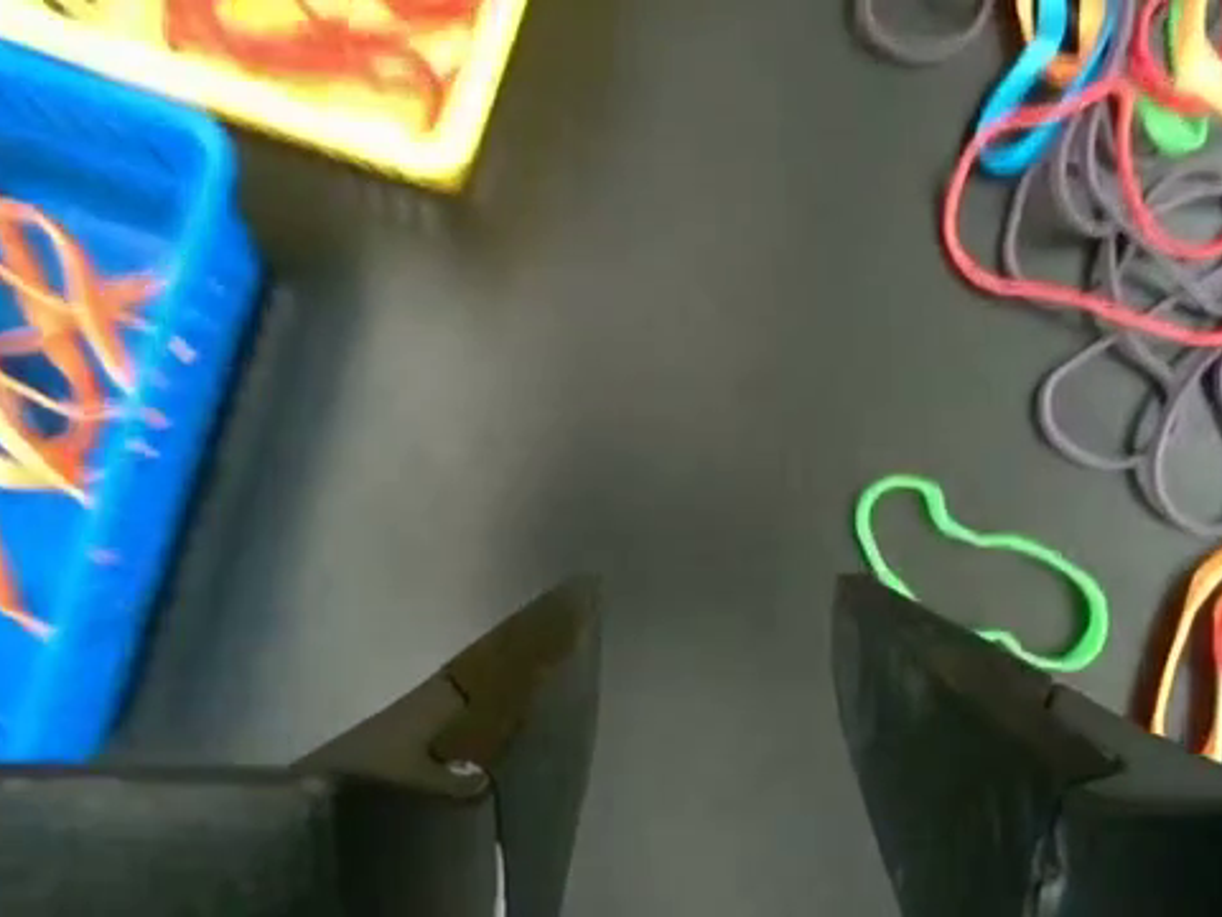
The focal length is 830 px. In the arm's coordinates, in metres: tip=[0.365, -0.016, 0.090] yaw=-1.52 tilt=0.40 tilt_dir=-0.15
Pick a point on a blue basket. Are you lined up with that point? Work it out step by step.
Blue basket: at (29, 436)
Going straight down, the gripper lands at: (632, 560)
Offset right in the image ≈ -0.131 m
Offset up in the image ≈ 0.029 m
Image right, in the arm's axes = (cos(yaw), sin(yaw)) = (cos(-1.52), sin(-1.52)) = (0.051, -0.999)
Image up, in the arm's axes = (-sin(yaw), cos(yaw)) = (0.999, 0.051)
Move = offset right × image right + offset up × image up = -0.131 × (0.051, -0.999) + 0.029 × (0.999, 0.051) = (0.022, 0.132) m
New position = tip + move = (0.365, -0.016) + (0.022, 0.132) = (0.387, 0.116) m
Length of the move = √(0.022² + 0.132²) = 0.134 m
Lined up (within 0.02 m)? 0.134 ≥ 0.02, so no
